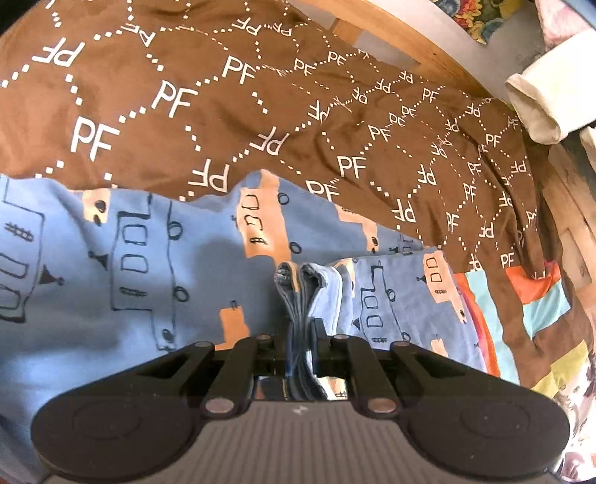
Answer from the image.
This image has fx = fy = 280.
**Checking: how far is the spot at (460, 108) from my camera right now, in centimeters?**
39.3 centimeters

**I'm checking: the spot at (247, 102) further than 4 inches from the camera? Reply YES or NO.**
YES

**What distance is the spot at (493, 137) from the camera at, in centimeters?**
39.0 centimeters

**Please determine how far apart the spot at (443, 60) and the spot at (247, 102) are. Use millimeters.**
462 millimeters

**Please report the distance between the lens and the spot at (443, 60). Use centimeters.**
38.9 centimeters

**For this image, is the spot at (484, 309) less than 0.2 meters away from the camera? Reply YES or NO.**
NO

